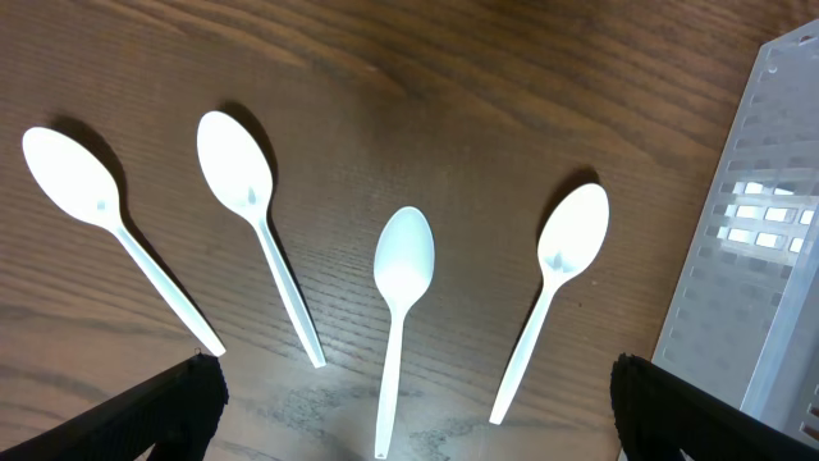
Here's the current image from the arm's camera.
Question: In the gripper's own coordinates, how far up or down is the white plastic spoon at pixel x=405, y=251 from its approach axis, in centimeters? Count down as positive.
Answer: +5.3

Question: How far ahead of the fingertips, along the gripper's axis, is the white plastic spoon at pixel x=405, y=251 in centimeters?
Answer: 15.6

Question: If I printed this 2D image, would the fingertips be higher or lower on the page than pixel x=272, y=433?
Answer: higher

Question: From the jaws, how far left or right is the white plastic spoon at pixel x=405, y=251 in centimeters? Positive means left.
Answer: +0.4

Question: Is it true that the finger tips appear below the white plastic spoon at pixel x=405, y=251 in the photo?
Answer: yes

